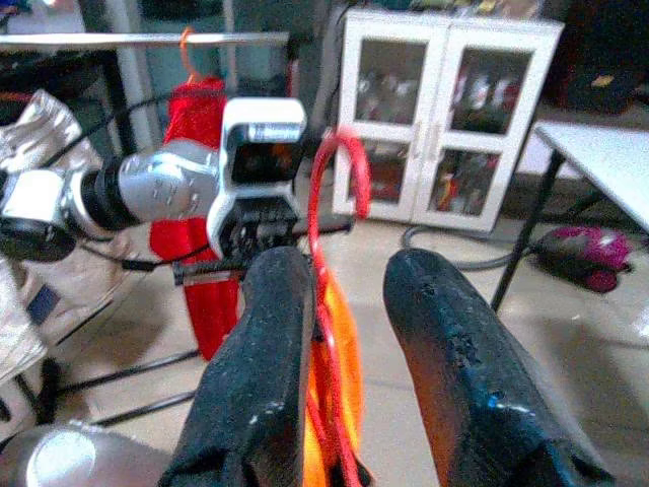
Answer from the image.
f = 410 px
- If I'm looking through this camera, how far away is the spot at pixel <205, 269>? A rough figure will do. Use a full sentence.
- From where the picture was taken, the spot at pixel <205, 269> is about 258 millimetres away.
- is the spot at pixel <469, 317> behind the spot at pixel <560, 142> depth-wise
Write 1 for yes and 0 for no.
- 0
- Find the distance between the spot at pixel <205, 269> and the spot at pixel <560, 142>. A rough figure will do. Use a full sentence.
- As the crow flies, the spot at pixel <205, 269> to the spot at pixel <560, 142> is 922 millimetres.
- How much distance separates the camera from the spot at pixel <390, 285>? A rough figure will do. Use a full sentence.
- The spot at pixel <390, 285> has a depth from the camera of 100 millimetres.
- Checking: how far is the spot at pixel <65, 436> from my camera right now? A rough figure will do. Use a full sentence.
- The spot at pixel <65, 436> is at a depth of 420 millimetres.
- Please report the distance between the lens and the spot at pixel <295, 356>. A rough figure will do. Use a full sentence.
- In camera coordinates, the spot at pixel <295, 356> has a depth of 64 millimetres.
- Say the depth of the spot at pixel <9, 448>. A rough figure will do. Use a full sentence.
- The range from the camera to the spot at pixel <9, 448> is 406 millimetres.
